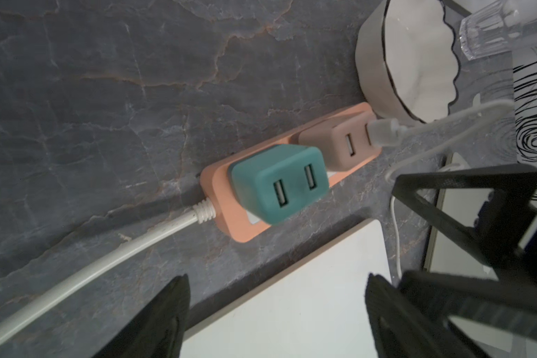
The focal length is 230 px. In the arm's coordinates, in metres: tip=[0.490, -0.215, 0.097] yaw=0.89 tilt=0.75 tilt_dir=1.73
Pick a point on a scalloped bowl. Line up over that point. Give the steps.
Scalloped bowl: pixel (411, 51)
Going straight down, the gripper lands at: (214, 235)
Error right in the image: about 0.237 m
Error up in the image: about 0.179 m
Image right, in the arm's axes = (cos(yaw), sin(yaw)) = (cos(0.89), sin(0.89)) = (0.629, 0.777)
Image up, in the arm's axes = (-sin(yaw), cos(yaw)) = (-0.777, 0.629)
Move = error right * image right + error up * image up = 0.237 * (0.629, 0.777) + 0.179 * (-0.777, 0.629) = (0.010, 0.297) m
New position = tip + move = (0.490, -0.215) + (0.010, 0.297) = (0.500, 0.082) m
Length of the move = sqrt(0.010^2 + 0.297^2) = 0.297 m
Lined up before the move (within 0.02 m)? 0.297 >= 0.02, so no
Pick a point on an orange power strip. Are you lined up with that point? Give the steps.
Orange power strip: pixel (231, 228)
Going straight down, the gripper lands at: (214, 235)
Error right in the image: about 0.001 m
Error up in the image: about 0.010 m
Image right, in the arm's axes = (cos(yaw), sin(yaw)) = (cos(0.89), sin(0.89)) = (0.629, 0.777)
Image up, in the arm's axes = (-sin(yaw), cos(yaw)) = (-0.777, 0.629)
Move = error right * image right + error up * image up = 0.001 * (0.629, 0.777) + 0.010 * (-0.777, 0.629) = (-0.007, 0.007) m
New position = tip + move = (0.490, -0.215) + (-0.007, 0.007) = (0.483, -0.208) m
Length of the move = sqrt((-0.007)^2 + 0.007^2) = 0.010 m
Lined up (within 0.02 m)? 0.010 < 0.02, so yes
